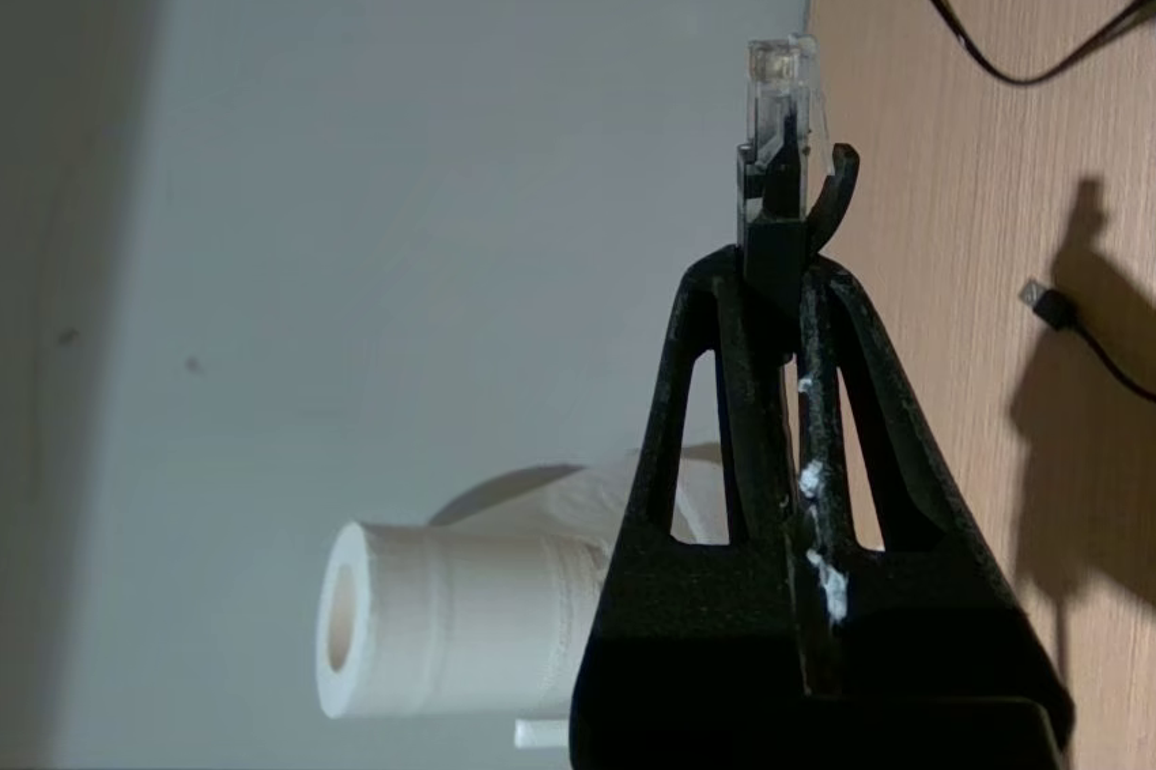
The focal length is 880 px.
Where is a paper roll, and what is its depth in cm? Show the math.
Pixel: (456, 610)
Edges: (454, 710), (465, 533)
Apparent span = √((465 − 454)² + (710 − 533)²) = 177 px
Actual span ≈ 6.8 cm
Depth = focal length × actual span ÷ apparent span = 880 × 6.8 ÷ 177 = 33.8 cm
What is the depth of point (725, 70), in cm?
55.4
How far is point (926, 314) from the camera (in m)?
0.49
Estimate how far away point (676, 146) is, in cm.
53.2
